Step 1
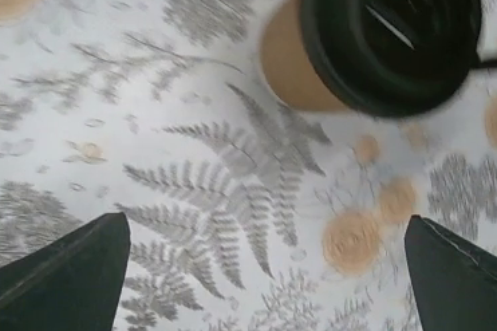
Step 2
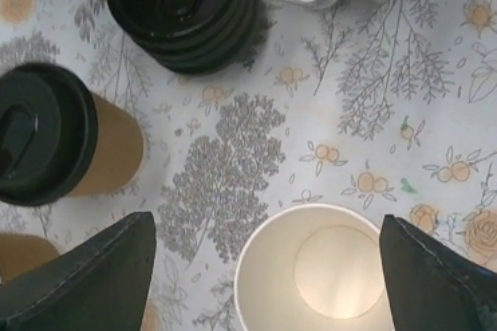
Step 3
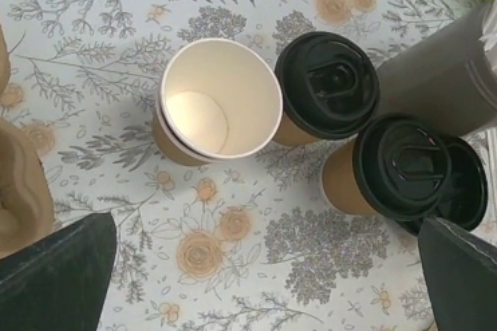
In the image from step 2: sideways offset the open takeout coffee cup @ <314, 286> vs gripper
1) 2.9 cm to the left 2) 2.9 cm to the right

2

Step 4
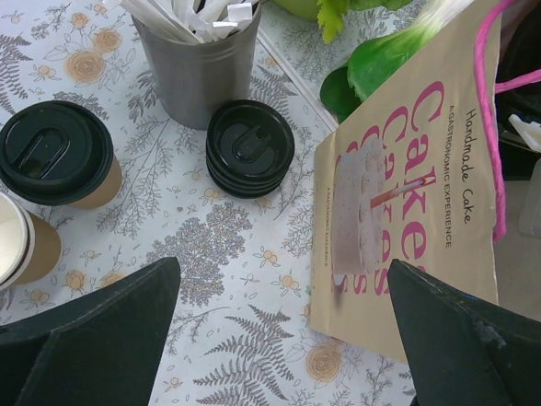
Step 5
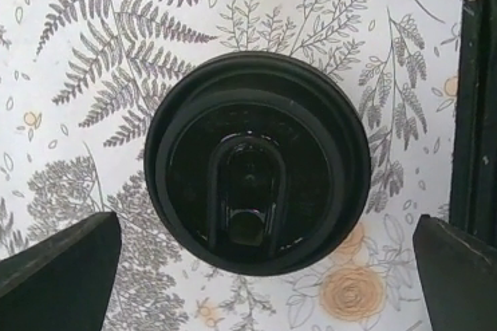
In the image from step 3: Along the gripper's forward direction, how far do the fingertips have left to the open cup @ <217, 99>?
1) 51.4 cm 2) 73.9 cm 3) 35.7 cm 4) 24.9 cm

4

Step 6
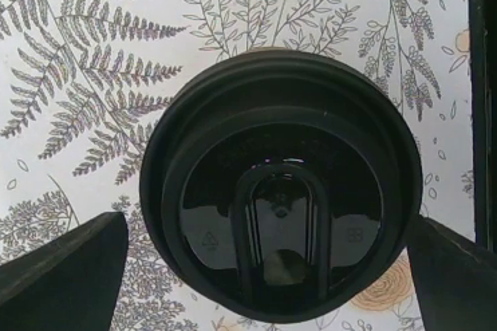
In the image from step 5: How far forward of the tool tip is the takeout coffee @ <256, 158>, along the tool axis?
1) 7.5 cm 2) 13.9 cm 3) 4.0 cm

3

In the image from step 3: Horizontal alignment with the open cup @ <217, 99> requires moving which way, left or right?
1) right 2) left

2

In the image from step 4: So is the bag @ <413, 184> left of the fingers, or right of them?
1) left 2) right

2

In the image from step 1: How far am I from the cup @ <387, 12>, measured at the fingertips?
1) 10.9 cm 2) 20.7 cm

1

